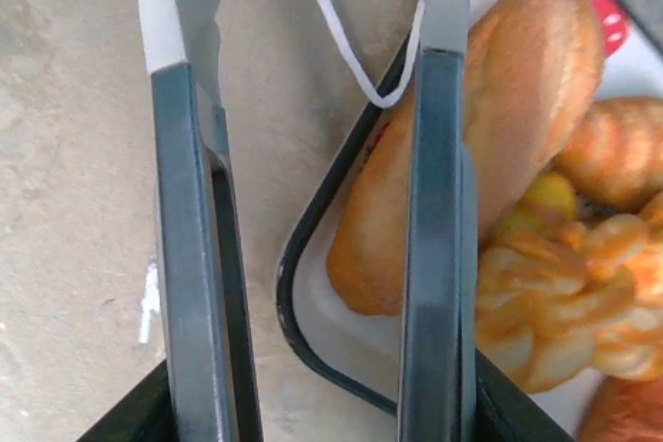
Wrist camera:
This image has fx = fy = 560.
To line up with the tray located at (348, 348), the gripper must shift right.
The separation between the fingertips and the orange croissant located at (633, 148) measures 266 millimeters.
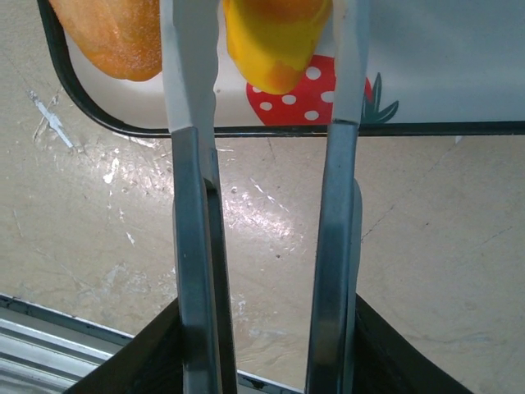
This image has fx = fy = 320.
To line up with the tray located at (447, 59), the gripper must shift right.
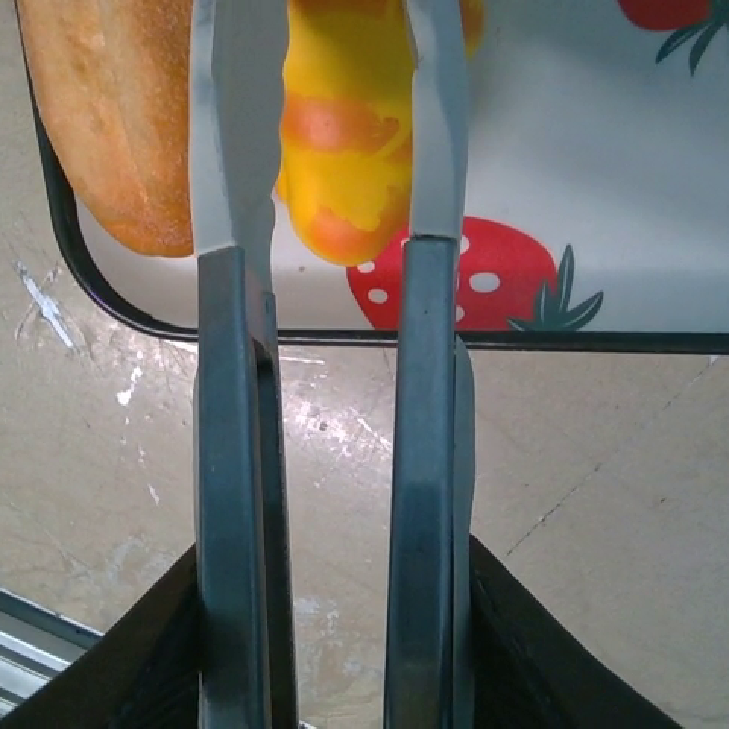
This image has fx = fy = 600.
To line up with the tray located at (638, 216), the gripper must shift right.
